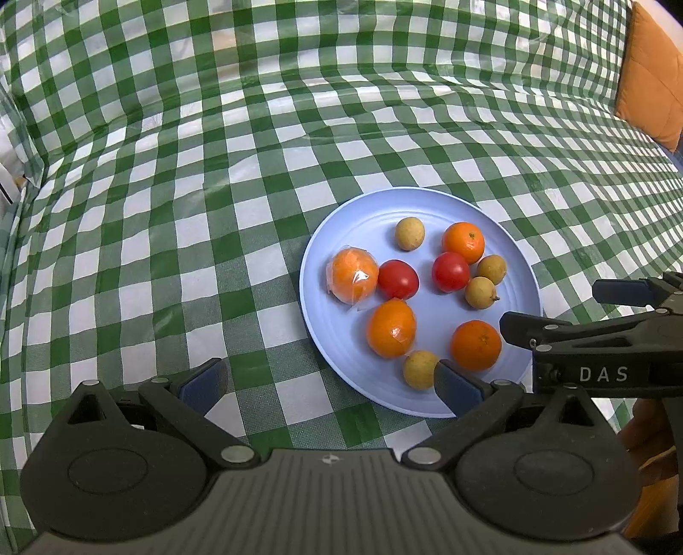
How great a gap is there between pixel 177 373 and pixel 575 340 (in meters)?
0.241

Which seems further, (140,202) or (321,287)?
(140,202)

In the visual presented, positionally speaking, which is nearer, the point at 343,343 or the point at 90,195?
the point at 343,343

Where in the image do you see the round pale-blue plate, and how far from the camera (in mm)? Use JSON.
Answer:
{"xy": [518, 256], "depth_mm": 242}

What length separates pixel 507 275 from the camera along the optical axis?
24.7cm

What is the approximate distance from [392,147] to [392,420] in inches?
10.95

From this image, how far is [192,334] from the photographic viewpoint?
8.75 inches

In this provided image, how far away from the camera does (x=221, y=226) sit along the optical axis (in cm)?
27.2

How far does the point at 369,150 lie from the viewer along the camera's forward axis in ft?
1.058

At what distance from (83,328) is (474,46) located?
689 mm

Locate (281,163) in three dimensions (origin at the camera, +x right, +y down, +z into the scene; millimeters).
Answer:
(-54, -123, 306)

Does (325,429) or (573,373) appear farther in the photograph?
(325,429)

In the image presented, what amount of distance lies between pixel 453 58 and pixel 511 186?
0.305m

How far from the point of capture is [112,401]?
6.9 cm

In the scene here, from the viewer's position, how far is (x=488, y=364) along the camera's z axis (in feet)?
0.644

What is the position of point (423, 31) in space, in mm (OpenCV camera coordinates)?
(147, -410, 378)

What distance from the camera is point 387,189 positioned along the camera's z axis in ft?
0.870

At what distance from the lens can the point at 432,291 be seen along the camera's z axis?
0.244 meters
